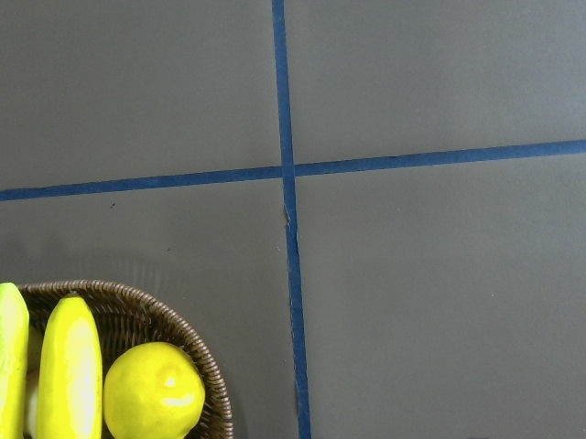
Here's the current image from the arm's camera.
Q1. How far does point (45, 195) lie from the point of view of this shot? I need it in meters. Roughly is fine. Reply in plain English.
A1. The depth is 0.38 metres.

Q2. Give the pixel coordinates of a round yellow fruit. If something is missing from the image, reply 'none'.
A2. (155, 394)

